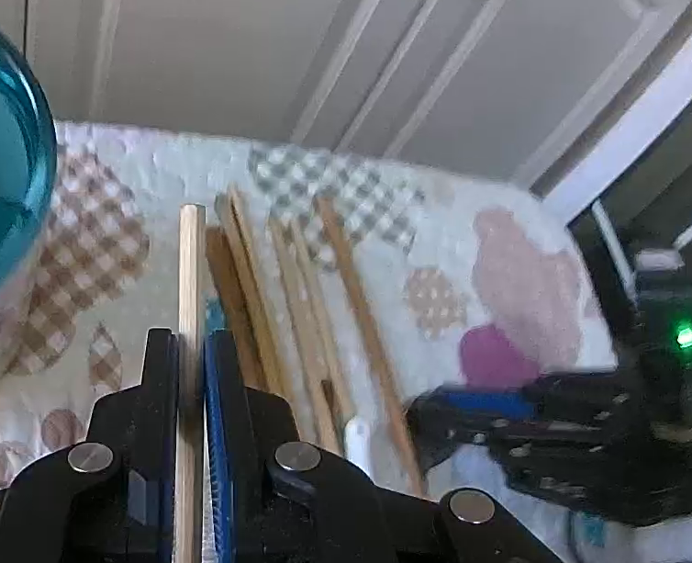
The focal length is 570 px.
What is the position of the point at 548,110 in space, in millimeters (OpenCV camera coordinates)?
(346, -262, 863)

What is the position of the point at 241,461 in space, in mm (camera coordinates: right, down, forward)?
(-15, 28, 85)

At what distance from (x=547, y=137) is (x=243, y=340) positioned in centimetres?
80.9

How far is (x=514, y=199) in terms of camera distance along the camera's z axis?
0.457 metres

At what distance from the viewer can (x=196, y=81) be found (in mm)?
649

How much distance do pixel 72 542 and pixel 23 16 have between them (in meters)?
0.614

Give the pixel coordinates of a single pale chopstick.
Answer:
[190,276]

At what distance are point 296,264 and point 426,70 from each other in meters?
0.501

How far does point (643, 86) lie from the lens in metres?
0.841

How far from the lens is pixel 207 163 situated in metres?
0.333

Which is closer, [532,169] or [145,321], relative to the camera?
[145,321]

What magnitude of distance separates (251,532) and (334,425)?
0.219 metres

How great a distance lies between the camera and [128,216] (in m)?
0.291

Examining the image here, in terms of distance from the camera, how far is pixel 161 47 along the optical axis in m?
0.587

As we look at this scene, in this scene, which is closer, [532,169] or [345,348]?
[345,348]

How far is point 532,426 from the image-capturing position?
27.6 centimetres

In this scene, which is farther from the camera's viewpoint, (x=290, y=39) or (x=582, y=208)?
(x=582, y=208)

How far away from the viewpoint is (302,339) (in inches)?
11.96
